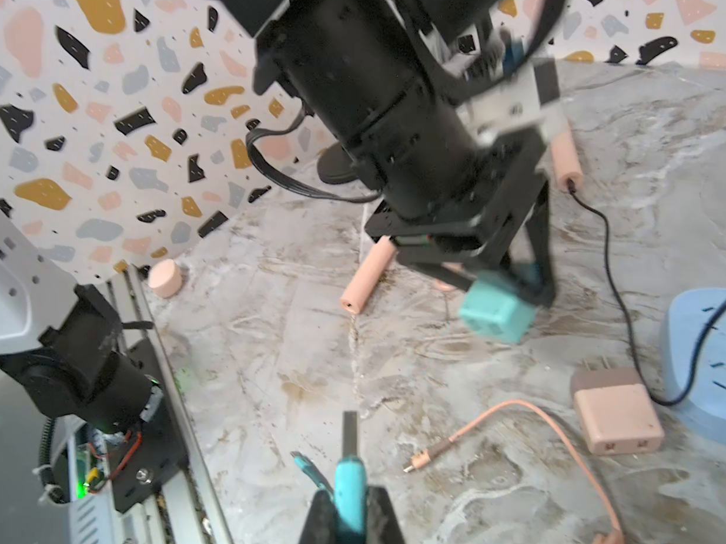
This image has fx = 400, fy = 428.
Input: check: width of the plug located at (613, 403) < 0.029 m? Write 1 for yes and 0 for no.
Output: 0
